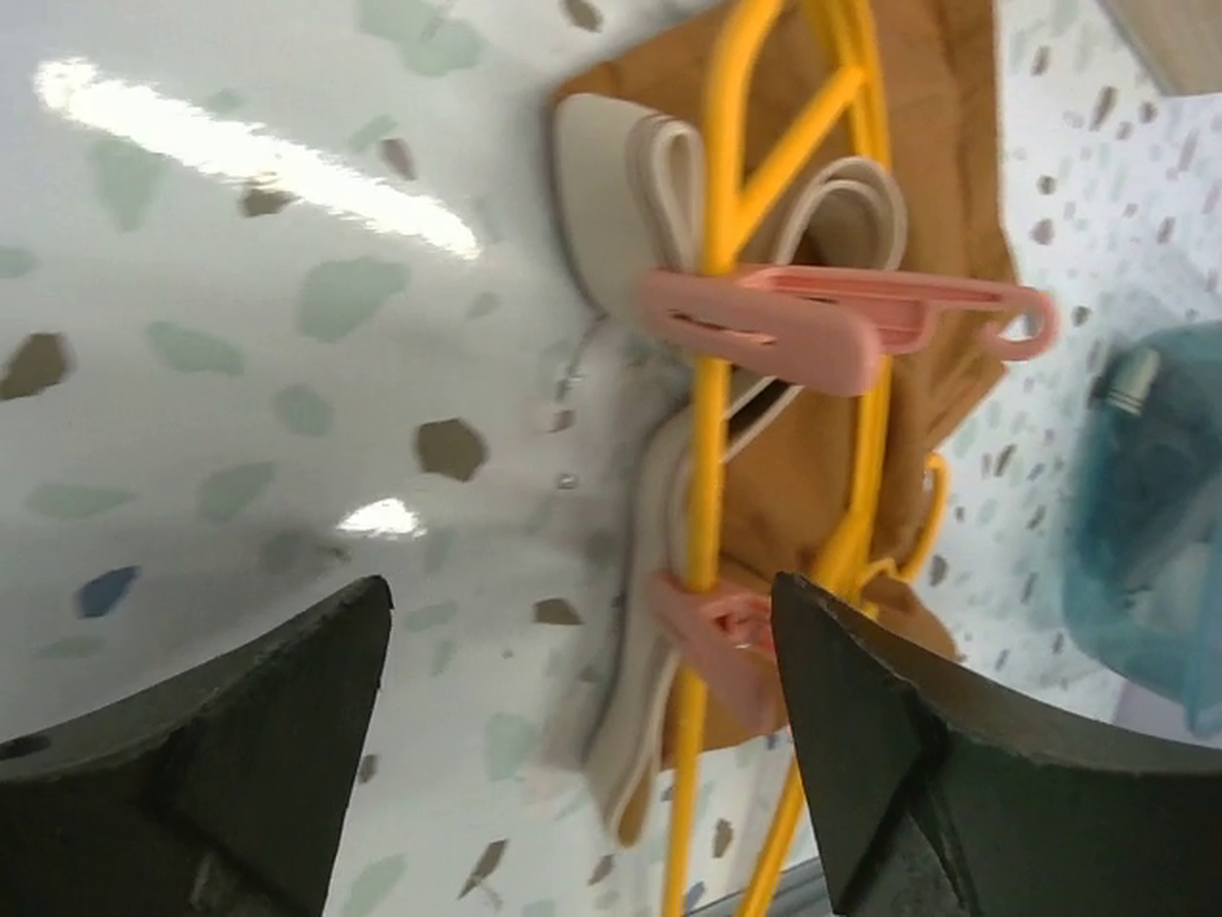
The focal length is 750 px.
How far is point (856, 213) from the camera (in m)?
0.174
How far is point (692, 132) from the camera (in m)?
0.133
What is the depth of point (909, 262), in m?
0.247
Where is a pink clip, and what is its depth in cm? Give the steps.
Pixel: (902, 304)
Edge pixels: (891, 352), (896, 272)
Span in the image = √((896 - 891)² + (352 - 272)²) = 80 px
Real span ≈ 1.5 cm
Depth = focal length × real span / span in the image = 750 × 1.5 / 80 = 14.1 cm
